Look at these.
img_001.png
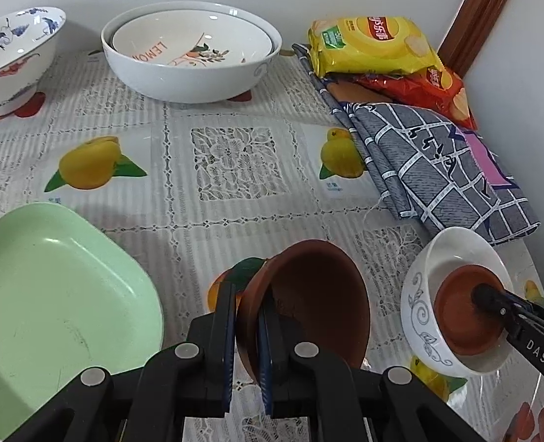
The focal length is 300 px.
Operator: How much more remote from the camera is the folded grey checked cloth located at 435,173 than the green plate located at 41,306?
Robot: 103 mm
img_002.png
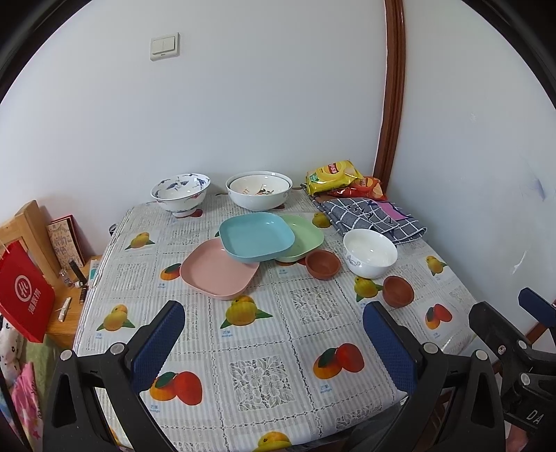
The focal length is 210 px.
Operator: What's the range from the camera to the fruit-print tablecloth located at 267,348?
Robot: 298 mm
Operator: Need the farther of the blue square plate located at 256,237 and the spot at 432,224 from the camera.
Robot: the spot at 432,224
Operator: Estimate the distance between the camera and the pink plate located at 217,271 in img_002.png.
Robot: 414 mm
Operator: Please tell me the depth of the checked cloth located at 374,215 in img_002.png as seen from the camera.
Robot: 568 mm
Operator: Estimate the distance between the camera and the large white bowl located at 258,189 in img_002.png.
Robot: 687 mm
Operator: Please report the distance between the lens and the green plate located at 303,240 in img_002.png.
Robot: 508 mm
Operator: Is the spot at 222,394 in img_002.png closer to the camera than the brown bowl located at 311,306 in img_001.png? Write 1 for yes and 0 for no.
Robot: 0
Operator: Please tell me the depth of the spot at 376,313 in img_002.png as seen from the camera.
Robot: 96 mm
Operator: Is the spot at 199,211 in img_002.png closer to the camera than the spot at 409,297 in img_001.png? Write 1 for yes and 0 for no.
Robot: 0
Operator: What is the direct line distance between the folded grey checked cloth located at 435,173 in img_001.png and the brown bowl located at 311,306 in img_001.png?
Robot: 189 mm
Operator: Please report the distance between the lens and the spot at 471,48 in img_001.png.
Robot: 453 mm
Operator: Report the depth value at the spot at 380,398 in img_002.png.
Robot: 224 mm
